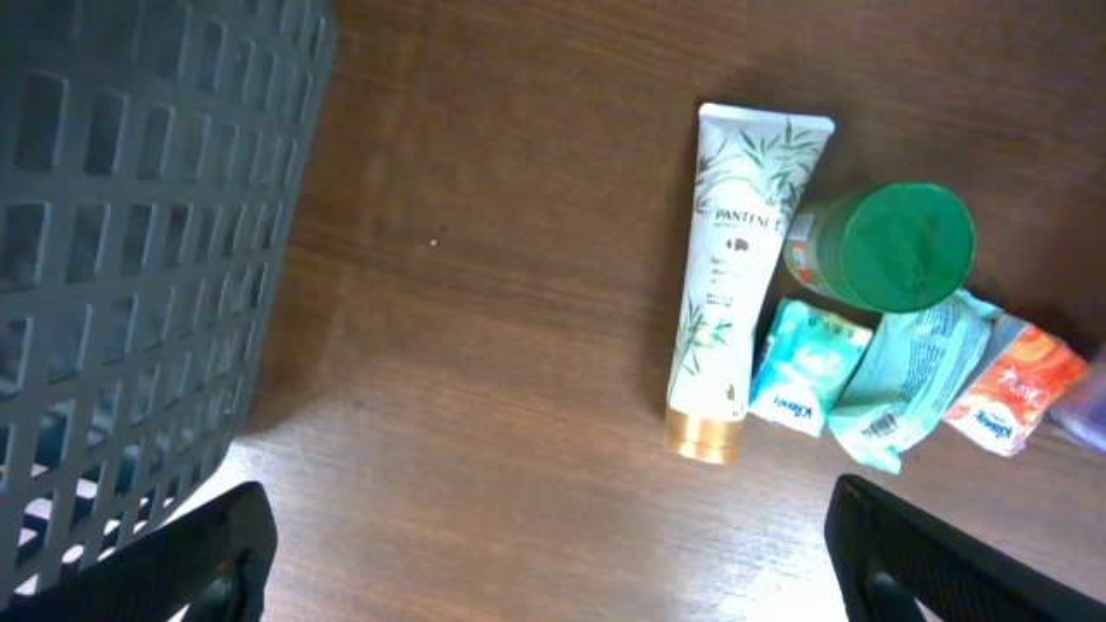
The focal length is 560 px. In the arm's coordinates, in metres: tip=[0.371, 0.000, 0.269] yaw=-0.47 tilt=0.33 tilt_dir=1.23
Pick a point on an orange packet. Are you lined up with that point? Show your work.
Orange packet: pixel (1027, 370)
Going straight down, the gripper lands at: (572, 307)
Gap right in the picture ≈ 0.254 m
Gap up in the picture ≈ -0.026 m
Picture right, in the arm's axes = (cos(yaw), sin(yaw)) = (cos(-0.47), sin(-0.47)) = (0.892, -0.453)
Picture up, in the arm's axes = (-sin(yaw), cos(yaw)) = (0.453, 0.892)
Move = gap right · picture right + gap up · picture up = 0.254 · (0.892, -0.453) + (-0.026) · (0.453, 0.892) = (0.215, -0.138) m
New position = tip + move = (0.371, 0.000) + (0.215, -0.138) = (0.586, -0.138) m
Length of the move = √(0.215² + (-0.138)²) = 0.255 m
Lined up (within 0.02 m)? 0.255 ≥ 0.02, so no
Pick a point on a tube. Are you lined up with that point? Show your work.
Tube: pixel (762, 145)
Going straight down, the gripper lands at: (572, 307)
Gap right in the picture ≈ 0.110 m
Gap up in the picture ≈ 0.100 m
Picture right, in the arm's axes = (cos(yaw), sin(yaw)) = (cos(-0.47), sin(-0.47)) = (0.892, -0.453)
Picture up, in the arm's axes = (-sin(yaw), cos(yaw)) = (0.453, 0.892)
Move = gap right · picture right + gap up · picture up = 0.110 · (0.892, -0.453) + 0.100 · (0.453, 0.892) = (0.143, 0.039) m
New position = tip + move = (0.371, 0.000) + (0.143, 0.039) = (0.514, 0.039) m
Length of the move = √(0.143² + 0.039²) = 0.148 m
Lined up (within 0.02 m)? 0.148 ≥ 0.02, so no
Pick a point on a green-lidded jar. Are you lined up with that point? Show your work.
Green-lidded jar: pixel (882, 242)
Going straight down, the gripper lands at: (572, 307)
Gap right in the picture ≈ 0.153 m
Gap up in the picture ≈ 0.044 m
Picture right, in the arm's axes = (cos(yaw), sin(yaw)) = (cos(-0.47), sin(-0.47)) = (0.892, -0.453)
Picture up, in the arm's axes = (-sin(yaw), cos(yaw)) = (0.453, 0.892)
Move = gap right · picture right + gap up · picture up = 0.153 · (0.892, -0.453) + 0.044 · (0.453, 0.892) = (0.156, -0.030) m
New position = tip + move = (0.371, 0.000) + (0.156, -0.030) = (0.527, -0.030) m
Length of the move = √(0.156² + (-0.030)²) = 0.159 m
Lined up (within 0.02 m)? 0.159 ≥ 0.02, so no
